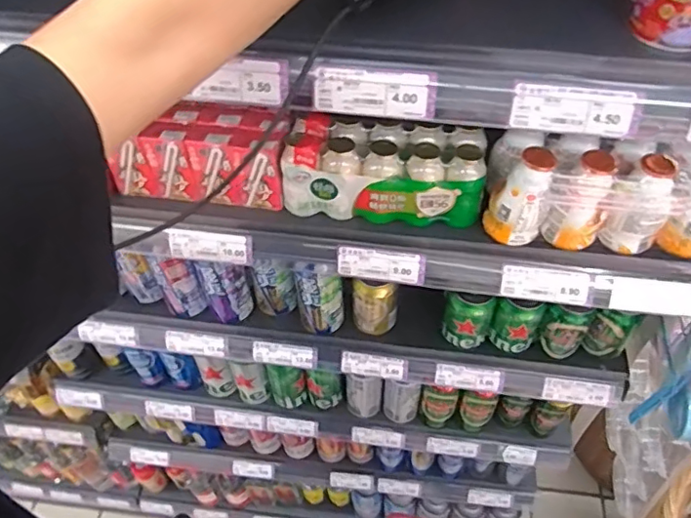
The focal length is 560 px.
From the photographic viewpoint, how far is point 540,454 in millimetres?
1010

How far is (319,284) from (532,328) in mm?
296

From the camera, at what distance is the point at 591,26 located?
0.57 m

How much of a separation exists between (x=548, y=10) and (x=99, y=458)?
4.858 feet

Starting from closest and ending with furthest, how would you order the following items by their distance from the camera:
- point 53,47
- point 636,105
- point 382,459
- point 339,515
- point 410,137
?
point 53,47
point 636,105
point 410,137
point 382,459
point 339,515

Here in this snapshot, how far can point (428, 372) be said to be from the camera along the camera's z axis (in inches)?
31.81

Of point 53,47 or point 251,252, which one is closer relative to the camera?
point 53,47

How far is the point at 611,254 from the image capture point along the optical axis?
0.58 m

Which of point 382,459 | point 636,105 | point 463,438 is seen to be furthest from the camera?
point 382,459

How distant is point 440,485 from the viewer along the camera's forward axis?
1.22 meters

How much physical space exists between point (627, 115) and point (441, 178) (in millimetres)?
196

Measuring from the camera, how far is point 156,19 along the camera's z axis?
12.61 inches

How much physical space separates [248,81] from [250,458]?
1.02 meters

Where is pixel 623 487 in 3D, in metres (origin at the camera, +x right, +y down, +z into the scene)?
(0.492, 0.404, 0.963)

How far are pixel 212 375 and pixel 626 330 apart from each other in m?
0.68

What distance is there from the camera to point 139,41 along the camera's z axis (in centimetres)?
31.4

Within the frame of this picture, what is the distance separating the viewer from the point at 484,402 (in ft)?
3.00

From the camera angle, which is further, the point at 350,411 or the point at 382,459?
the point at 382,459

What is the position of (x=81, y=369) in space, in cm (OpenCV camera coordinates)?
(-49.5, 20.7, 105.3)

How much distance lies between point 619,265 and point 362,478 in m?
0.85

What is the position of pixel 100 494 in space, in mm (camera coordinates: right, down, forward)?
(-673, 647, 1533)

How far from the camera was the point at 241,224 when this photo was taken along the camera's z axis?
0.64 metres

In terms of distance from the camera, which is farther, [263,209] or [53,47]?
[263,209]
